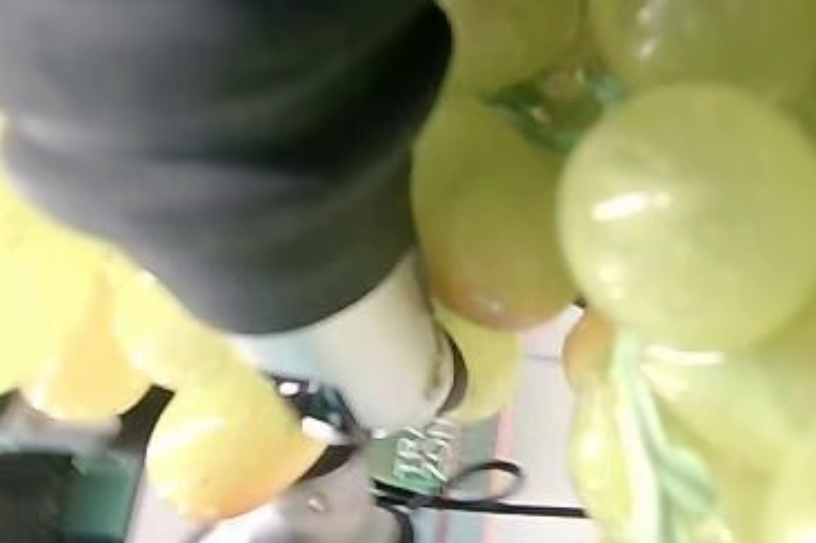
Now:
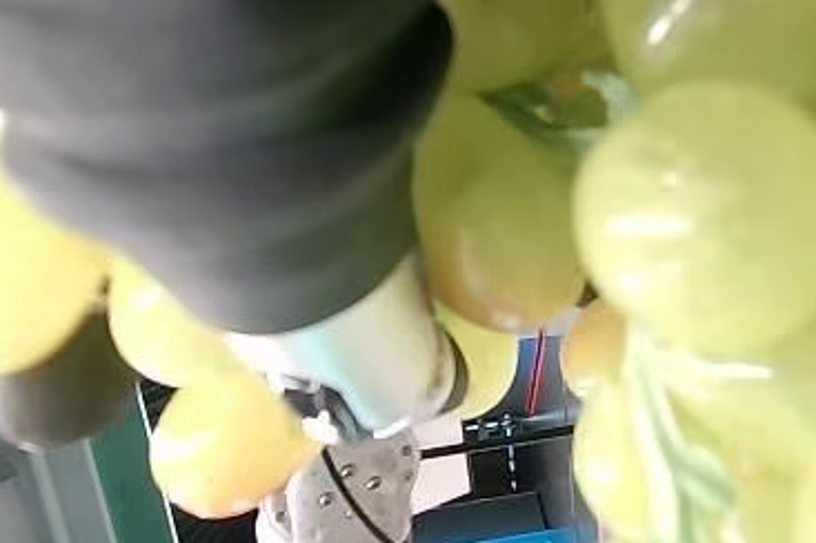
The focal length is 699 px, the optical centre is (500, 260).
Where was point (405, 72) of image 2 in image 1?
on the gripper
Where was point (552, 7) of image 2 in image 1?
moved
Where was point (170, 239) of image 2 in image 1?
on the gripper
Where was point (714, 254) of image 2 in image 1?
moved
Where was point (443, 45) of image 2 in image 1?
on the gripper
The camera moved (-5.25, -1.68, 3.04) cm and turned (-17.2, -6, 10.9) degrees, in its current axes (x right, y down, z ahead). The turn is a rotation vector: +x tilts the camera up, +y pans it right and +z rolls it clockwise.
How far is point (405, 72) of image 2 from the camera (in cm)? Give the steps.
Match in image 1: it moves with the camera, so can't triangulate
Depth by eye: about 6.5 cm
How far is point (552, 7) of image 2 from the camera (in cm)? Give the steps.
Match in image 1: it moved, so can't triangulate
Depth by eye: about 8.8 cm
